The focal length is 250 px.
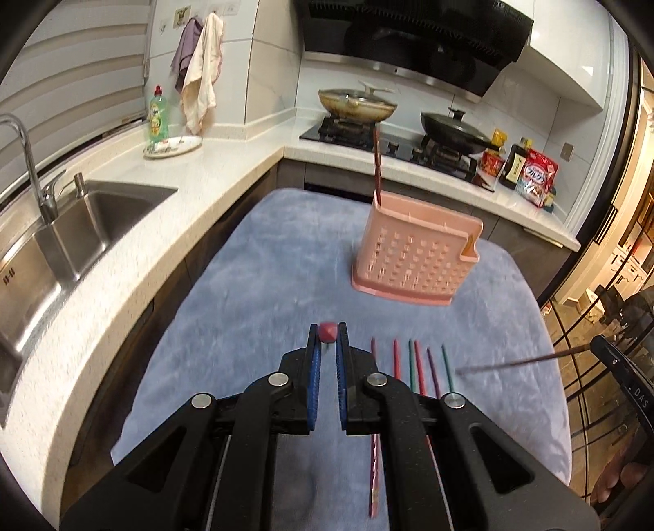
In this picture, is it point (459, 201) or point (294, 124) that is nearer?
point (459, 201)

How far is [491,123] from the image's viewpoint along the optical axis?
3.228 ft

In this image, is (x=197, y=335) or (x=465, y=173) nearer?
(x=197, y=335)

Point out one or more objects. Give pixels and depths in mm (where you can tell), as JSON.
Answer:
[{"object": "shiny metal sink", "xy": [74, 229]}, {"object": "pink plastic holder", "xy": [413, 262], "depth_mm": 350}, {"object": "white speckled counter", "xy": [196, 180], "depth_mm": 487}, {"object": "brown chopstick", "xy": [519, 364], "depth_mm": 327}]

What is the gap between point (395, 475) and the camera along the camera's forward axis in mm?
38

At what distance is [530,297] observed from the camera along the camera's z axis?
462mm

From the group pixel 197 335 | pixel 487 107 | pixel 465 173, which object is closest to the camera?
pixel 197 335

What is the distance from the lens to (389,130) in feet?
3.717

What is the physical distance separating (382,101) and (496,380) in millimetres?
956

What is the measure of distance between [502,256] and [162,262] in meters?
0.768

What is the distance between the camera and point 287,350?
0.303 metres

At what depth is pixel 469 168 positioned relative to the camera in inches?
34.61

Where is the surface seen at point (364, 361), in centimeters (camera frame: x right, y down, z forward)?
(1.3, 3.4, 8.4)

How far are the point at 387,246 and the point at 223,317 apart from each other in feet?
0.807

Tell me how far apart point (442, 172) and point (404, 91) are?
57.2 centimetres

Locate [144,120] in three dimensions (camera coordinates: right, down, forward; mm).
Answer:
(-729, -577, 674)

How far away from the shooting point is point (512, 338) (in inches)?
14.53

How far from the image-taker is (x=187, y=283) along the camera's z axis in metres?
0.408
